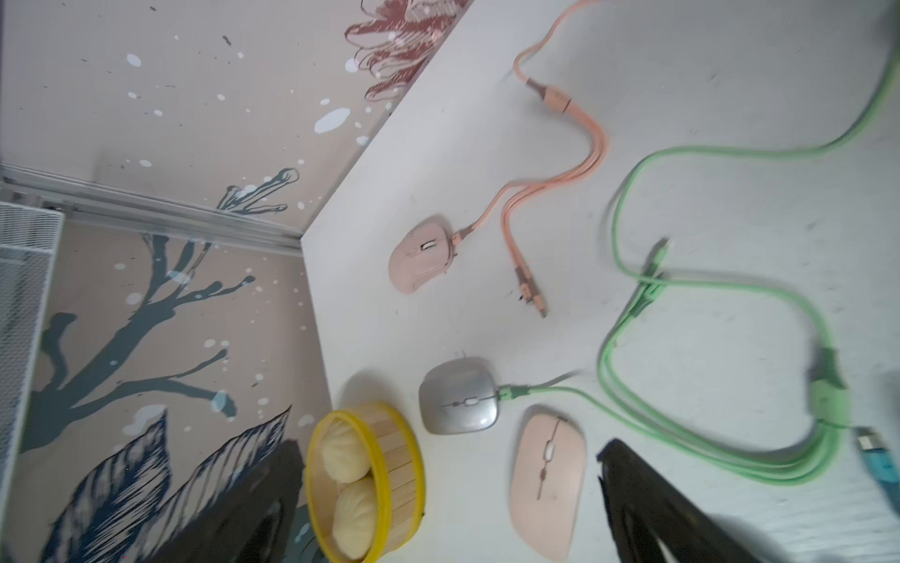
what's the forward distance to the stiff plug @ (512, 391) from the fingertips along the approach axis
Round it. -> 17 centimeters
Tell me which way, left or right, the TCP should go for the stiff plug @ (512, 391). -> right
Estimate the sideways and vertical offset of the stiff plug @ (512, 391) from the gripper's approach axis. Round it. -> 6 centimeters right, 15 centimeters down
